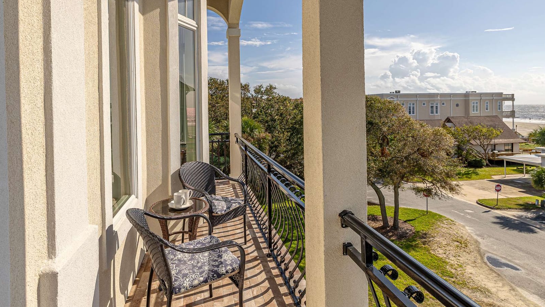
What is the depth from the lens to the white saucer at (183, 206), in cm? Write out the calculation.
Opposite edges: (167, 205), (193, 204)
Actual span across the line of sight: about 21.3 cm
Apparent span = sqrt((193 - 167)^2 + (205 - 204)^2) = 26 px
Focal length: about 300 px
Distance from the camera = focal length * actual span / apparent span = 300 * 21.3 / 26 = 245.8 cm
